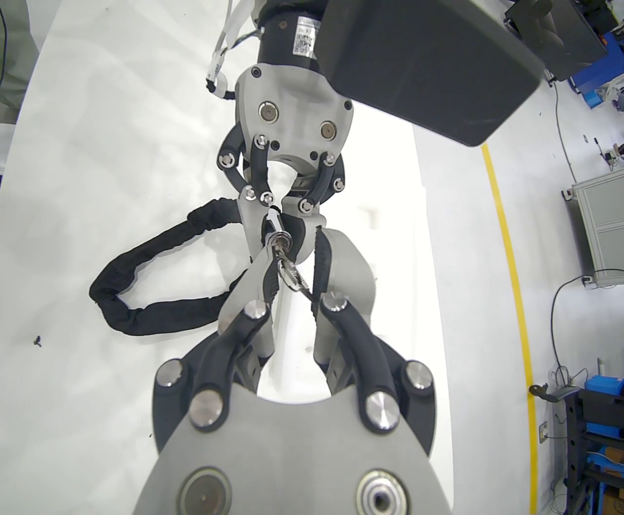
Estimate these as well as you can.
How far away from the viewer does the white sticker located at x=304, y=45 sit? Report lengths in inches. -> Looks like 4.9 inches.
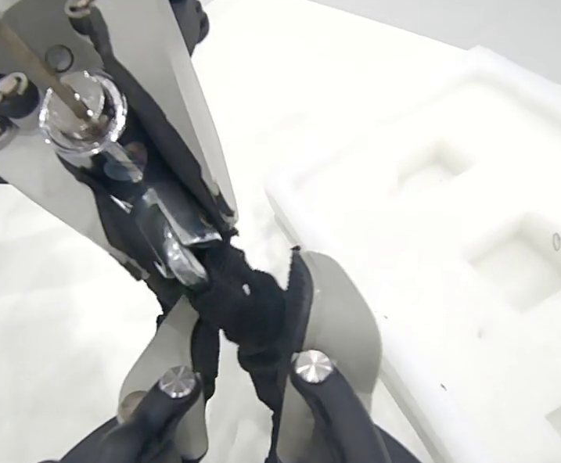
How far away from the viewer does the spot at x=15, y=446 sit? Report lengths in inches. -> Looks like 11.1 inches.
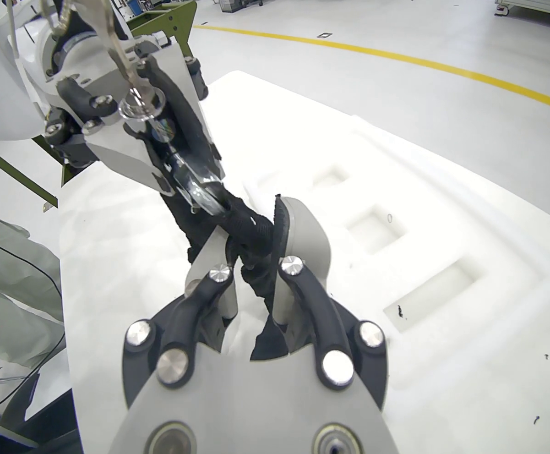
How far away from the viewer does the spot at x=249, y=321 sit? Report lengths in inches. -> Looks like 10.5 inches.
